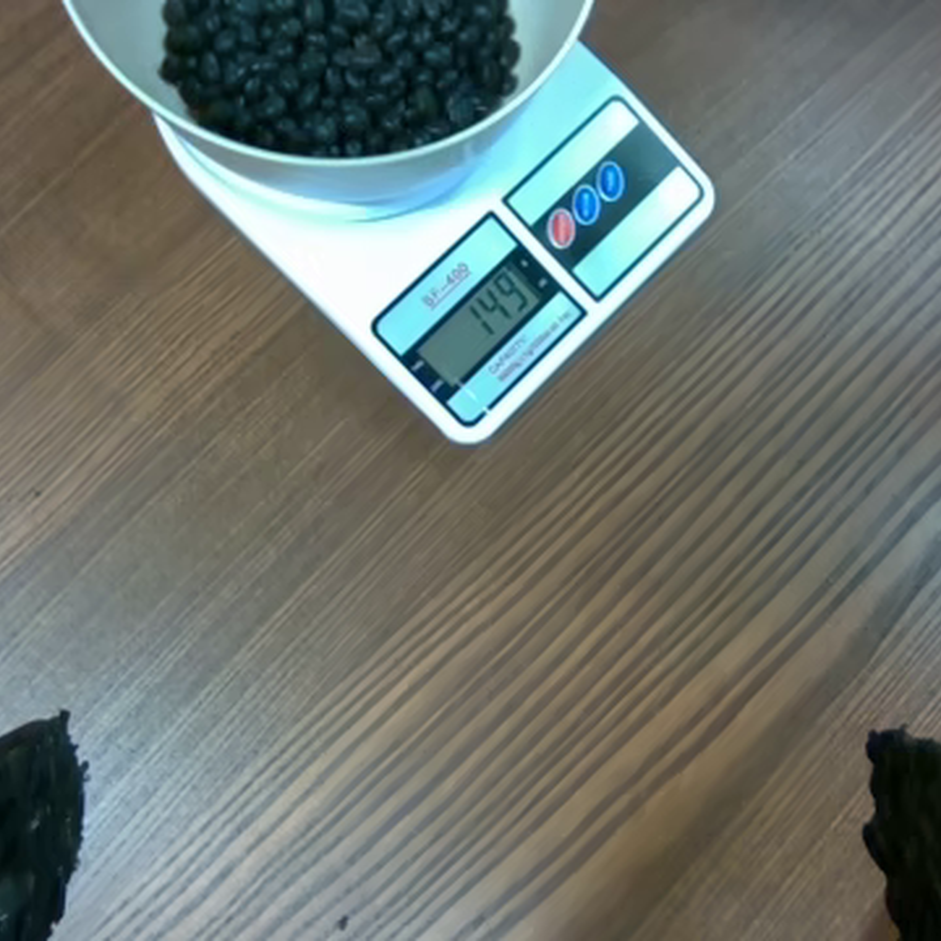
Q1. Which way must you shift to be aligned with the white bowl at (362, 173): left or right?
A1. left

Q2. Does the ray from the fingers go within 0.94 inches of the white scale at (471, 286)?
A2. yes

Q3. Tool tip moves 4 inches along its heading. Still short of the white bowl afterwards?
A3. yes

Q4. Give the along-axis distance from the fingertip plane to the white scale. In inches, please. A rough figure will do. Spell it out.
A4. ten inches

